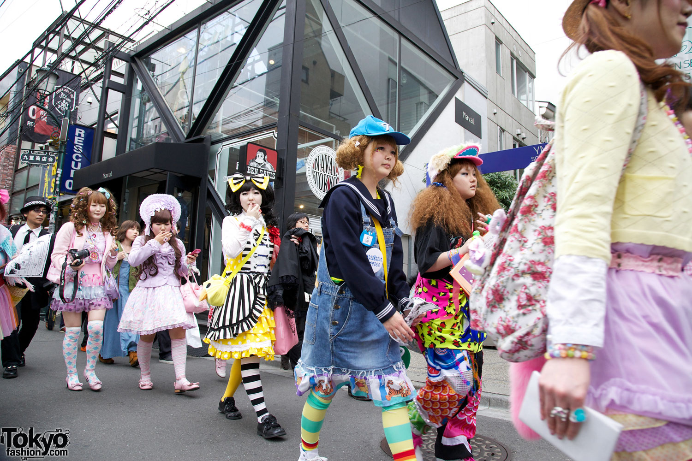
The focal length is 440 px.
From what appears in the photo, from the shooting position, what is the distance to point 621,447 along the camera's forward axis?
36.4 inches

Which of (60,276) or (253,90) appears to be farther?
(253,90)

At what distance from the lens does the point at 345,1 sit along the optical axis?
10.4 m

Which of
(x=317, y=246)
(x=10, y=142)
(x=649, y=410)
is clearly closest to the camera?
(x=649, y=410)

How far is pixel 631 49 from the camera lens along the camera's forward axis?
1.04 metres

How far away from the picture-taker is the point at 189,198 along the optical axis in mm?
10773

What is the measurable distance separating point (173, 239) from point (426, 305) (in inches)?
130

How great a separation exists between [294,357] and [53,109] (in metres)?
15.3

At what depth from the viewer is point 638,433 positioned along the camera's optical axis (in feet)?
3.00

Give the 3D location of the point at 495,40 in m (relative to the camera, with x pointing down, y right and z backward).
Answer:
(-7.71, 6.06, -17.92)

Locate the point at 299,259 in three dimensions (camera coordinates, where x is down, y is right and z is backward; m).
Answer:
(0.30, -0.49, -4.63)

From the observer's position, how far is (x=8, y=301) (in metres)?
3.42

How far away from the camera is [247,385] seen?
3303 mm

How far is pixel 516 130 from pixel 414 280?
17.2 metres

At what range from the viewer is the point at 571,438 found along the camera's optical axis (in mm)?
898

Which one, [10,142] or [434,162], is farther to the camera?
[10,142]

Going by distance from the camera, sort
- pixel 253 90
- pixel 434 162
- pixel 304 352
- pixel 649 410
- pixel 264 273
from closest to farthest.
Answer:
pixel 649 410, pixel 304 352, pixel 434 162, pixel 264 273, pixel 253 90

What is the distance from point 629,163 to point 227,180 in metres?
3.28

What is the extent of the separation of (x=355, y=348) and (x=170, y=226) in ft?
10.7

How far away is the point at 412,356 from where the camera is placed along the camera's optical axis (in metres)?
6.86

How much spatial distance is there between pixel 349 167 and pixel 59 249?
11.2ft

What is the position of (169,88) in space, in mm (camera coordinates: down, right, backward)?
(-3871, -4800, -12000)

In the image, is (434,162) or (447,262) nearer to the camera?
(447,262)
